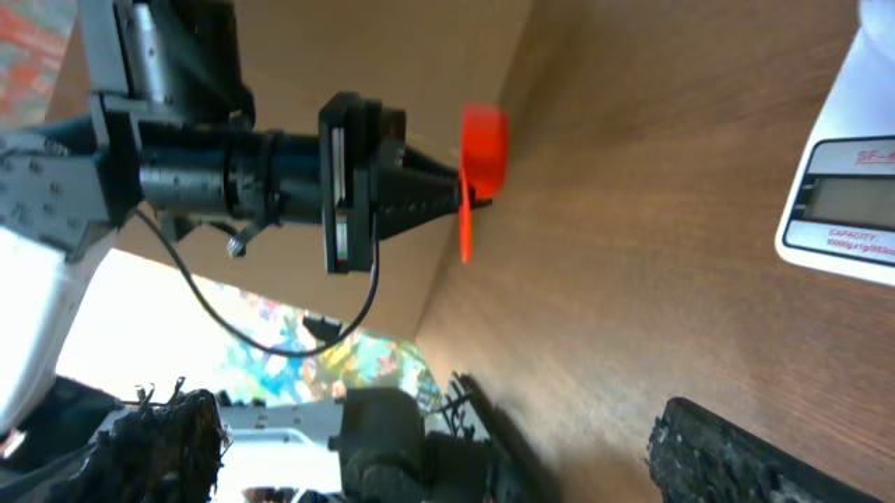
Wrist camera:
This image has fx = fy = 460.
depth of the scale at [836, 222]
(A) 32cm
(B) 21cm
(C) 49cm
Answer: (B)
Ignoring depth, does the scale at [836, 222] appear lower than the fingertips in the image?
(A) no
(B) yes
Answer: (A)
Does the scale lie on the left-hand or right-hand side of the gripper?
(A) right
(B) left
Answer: (A)
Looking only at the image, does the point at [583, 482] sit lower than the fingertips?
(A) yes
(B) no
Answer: (A)
